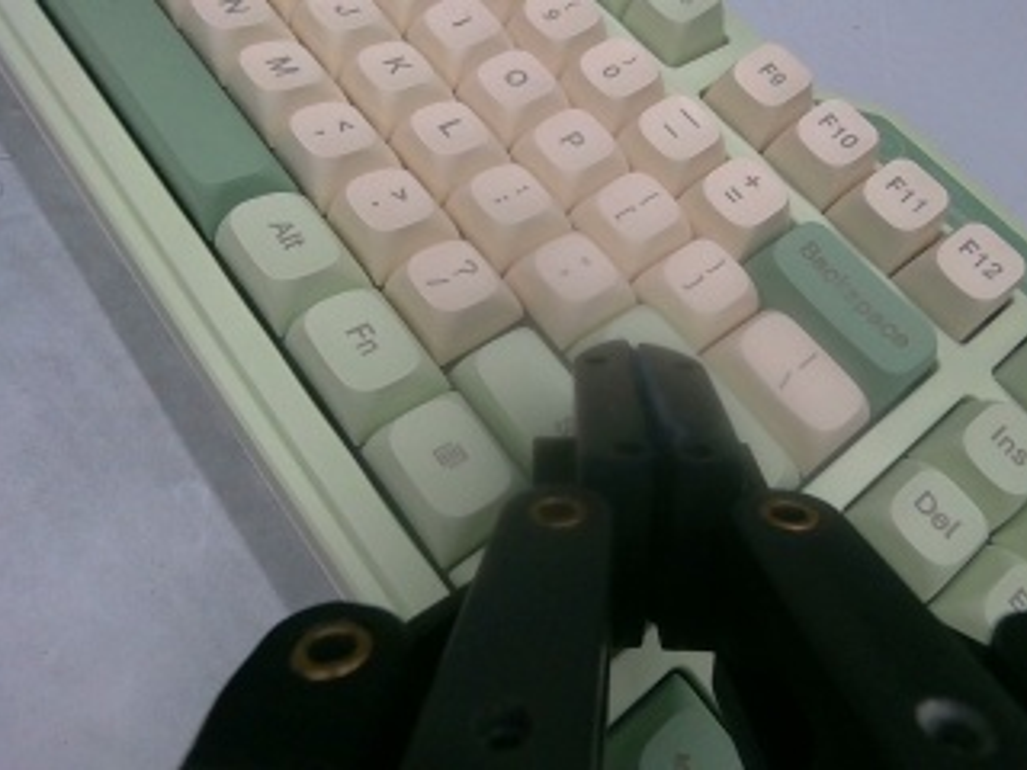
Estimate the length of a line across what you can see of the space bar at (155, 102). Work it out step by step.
Real size ≈ 1.7 cm
Opposite edges: (127, 123), (203, 69)
Size in pixels = √((203 - 127)² + (123 - 69)²) = 93 px
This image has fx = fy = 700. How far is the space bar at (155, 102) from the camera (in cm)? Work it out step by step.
Depth = focal length · real size / size in pixels = 700 · 1.7 / 93 = 12.8 cm
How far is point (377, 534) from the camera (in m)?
0.10
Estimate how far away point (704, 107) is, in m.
0.15
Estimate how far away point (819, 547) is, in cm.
6.6
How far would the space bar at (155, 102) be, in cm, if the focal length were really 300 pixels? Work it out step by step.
Depth = focal length · real size / size in pixels = 300 · 1.7 / 93 = 5.5 cm
